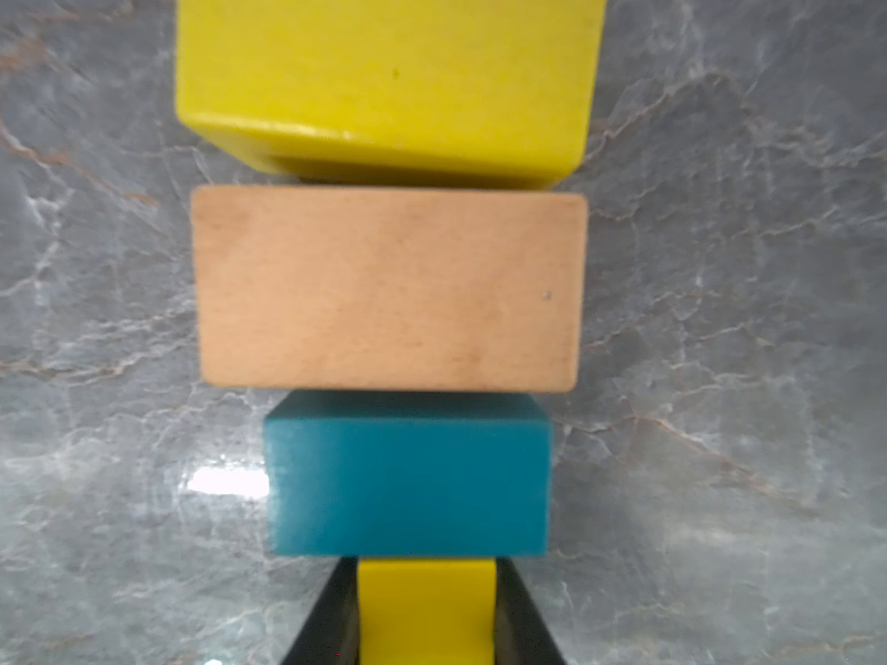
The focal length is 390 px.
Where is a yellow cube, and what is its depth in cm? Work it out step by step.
Position in the image: (428, 602)
Edges: (360, 624), (493, 623)
Size in pixels = √((493 − 360)² + (624 − 623)²) = 133 px
Physical size ≈ 2.5 cm
Distance = focal length × physical size ÷ size in pixels = 390 × 2.5 ÷ 133 = 7.3 cm
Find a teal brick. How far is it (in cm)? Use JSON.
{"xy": [400, 473], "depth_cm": 6.7}
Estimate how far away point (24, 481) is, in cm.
9.3
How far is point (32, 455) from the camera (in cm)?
9.2
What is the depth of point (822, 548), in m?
0.10
